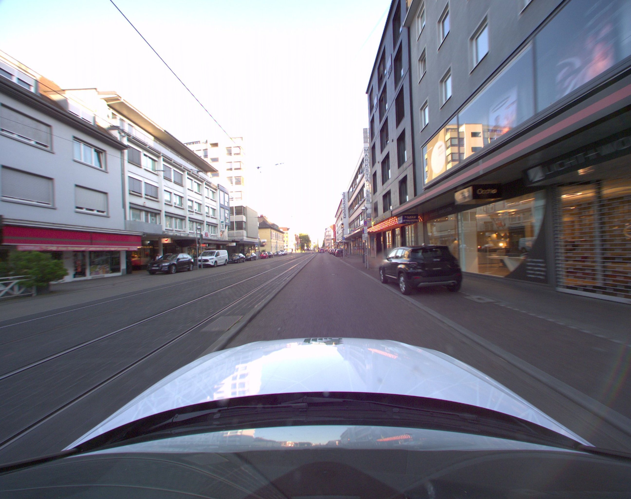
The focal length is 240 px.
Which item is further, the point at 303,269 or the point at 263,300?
the point at 303,269

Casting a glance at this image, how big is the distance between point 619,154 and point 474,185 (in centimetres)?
335

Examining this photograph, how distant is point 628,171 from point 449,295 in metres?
5.04

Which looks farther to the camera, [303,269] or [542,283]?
[303,269]

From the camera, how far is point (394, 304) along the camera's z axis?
21.5 feet

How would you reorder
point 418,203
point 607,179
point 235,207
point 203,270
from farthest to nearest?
point 235,207 > point 203,270 > point 418,203 > point 607,179

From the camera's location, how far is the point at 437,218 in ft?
49.5

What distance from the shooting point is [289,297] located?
24.3ft

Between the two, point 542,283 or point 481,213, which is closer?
point 542,283

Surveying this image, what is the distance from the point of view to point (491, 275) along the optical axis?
9175 millimetres

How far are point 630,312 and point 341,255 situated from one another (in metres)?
33.1

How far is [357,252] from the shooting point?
43505 millimetres

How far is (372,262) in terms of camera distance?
73.3 feet

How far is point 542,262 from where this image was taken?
7.11m

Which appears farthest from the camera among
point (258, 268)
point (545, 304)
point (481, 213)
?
point (258, 268)

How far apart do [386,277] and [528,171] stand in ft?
17.8

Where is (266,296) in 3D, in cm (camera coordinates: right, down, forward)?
(-165, 148, 730)

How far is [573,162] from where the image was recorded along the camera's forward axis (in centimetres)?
546

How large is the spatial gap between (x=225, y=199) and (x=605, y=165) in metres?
42.7

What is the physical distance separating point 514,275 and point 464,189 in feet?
10.9

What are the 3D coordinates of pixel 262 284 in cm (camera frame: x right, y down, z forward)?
(-248, 153, 1014)

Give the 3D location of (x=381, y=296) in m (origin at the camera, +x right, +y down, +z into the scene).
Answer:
(1.92, 1.49, 7.33)

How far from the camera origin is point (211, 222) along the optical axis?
119ft
